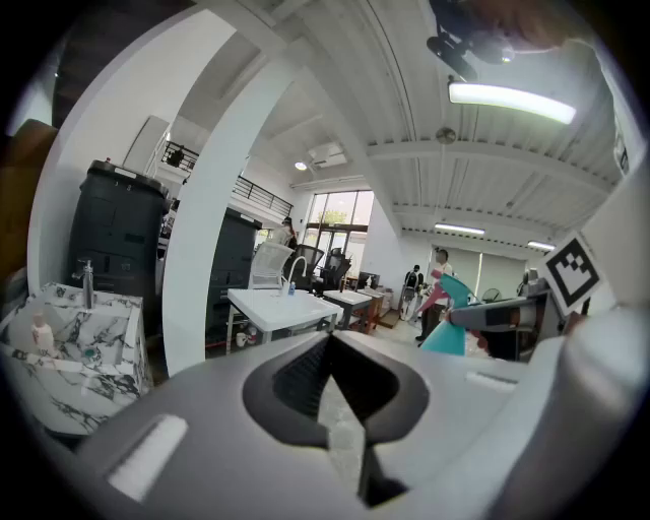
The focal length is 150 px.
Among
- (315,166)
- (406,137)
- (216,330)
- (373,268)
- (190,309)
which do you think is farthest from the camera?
(315,166)

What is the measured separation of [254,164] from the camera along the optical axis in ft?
18.190

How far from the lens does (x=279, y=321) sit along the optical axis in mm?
701

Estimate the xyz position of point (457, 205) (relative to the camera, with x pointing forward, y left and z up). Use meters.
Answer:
(2.611, -2.786, 1.120)

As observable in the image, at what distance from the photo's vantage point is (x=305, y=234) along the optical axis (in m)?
7.359

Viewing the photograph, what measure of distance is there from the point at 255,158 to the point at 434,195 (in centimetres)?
669.8

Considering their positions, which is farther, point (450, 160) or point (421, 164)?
point (421, 164)

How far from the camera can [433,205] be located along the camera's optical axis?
2993 millimetres

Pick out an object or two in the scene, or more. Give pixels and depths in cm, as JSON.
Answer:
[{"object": "spray bottle", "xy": [447, 330], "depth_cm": 16.7}]

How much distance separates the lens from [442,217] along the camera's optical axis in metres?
3.153

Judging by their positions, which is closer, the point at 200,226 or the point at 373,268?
the point at 200,226

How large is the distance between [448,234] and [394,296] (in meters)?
2.811

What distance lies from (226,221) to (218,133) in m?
0.564

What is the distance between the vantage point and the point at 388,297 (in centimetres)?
453.4

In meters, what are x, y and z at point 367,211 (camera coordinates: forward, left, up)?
(6.003, -1.600, 1.880)

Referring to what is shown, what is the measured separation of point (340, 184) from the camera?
6322 mm

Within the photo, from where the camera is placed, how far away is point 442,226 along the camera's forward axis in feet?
10.064

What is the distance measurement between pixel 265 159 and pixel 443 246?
7.743m
